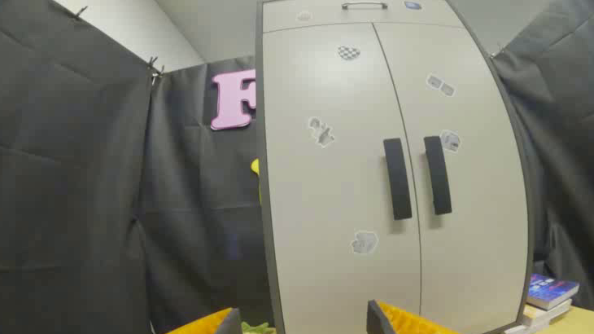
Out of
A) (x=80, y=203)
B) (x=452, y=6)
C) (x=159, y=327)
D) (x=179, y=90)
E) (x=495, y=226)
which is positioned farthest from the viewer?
(x=179, y=90)

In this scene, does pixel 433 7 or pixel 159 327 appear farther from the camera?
pixel 159 327

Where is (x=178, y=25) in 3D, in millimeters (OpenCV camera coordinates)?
(-1151, -1589, 2012)

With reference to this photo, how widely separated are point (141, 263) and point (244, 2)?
231.1cm

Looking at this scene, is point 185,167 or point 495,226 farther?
point 185,167

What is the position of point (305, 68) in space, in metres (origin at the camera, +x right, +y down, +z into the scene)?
(0.018, -0.242, 0.529)

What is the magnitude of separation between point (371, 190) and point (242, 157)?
28.94 inches

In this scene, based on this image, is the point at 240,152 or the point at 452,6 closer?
the point at 452,6

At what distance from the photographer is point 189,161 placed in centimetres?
109.0

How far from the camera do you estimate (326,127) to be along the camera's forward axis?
491 mm

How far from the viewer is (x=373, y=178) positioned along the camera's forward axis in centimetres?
45.6

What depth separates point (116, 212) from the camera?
84.0 centimetres

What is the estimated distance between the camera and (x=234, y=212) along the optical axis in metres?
1.04

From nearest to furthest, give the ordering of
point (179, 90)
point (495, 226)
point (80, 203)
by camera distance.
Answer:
point (495, 226) → point (80, 203) → point (179, 90)

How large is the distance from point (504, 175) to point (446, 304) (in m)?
0.31

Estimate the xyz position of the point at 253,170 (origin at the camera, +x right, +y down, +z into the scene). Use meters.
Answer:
(-0.181, 0.017, 1.071)

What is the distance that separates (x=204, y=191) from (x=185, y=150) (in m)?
0.23

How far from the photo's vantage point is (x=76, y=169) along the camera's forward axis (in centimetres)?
67.8

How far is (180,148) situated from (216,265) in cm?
61.1

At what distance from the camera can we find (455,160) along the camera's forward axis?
433 mm

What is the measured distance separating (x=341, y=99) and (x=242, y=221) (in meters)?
0.74

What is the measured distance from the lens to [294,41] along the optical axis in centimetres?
55.4

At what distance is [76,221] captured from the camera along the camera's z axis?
63.1 cm
